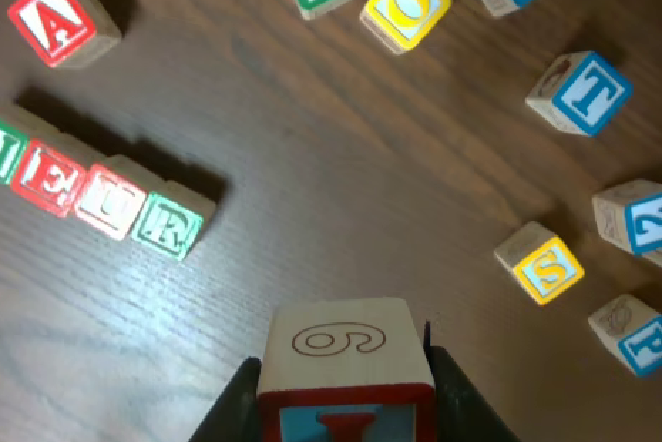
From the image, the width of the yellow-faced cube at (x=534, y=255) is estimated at 0.04 m.
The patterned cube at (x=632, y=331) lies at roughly 0.26 m from the camera.
